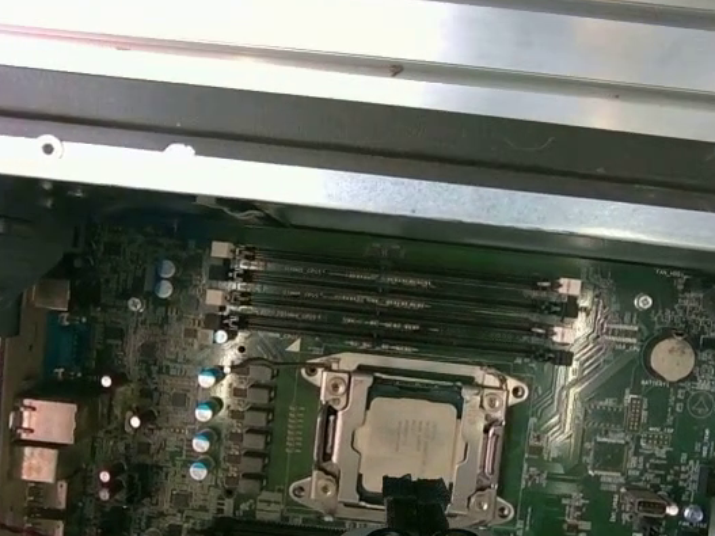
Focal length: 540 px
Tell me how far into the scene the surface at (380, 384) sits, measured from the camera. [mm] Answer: 240 mm
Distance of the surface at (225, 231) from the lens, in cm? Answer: 24.9 cm
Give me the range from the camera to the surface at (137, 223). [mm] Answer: 252 mm
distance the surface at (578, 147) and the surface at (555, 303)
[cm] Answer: 15.1 cm
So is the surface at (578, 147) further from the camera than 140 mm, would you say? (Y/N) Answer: N
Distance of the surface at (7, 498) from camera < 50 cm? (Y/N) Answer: Y
